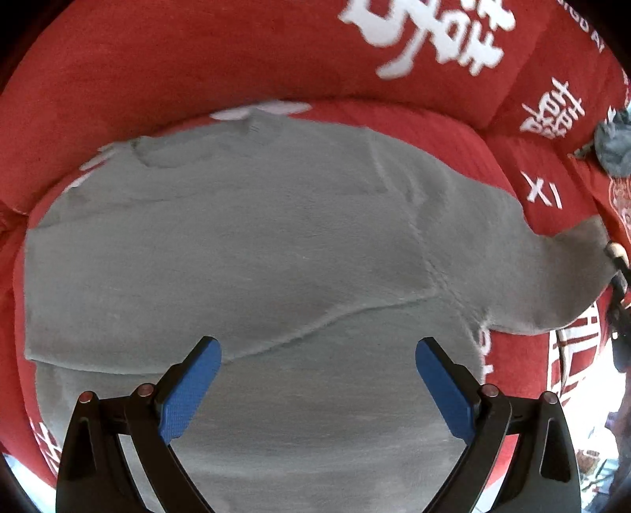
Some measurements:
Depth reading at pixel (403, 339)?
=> That's 6.0 in.
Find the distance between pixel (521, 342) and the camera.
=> Depth: 6.8 in.
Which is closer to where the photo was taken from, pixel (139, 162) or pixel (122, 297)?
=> Pixel (122, 297) is nearer the lens.
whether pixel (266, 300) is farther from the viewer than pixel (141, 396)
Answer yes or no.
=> yes
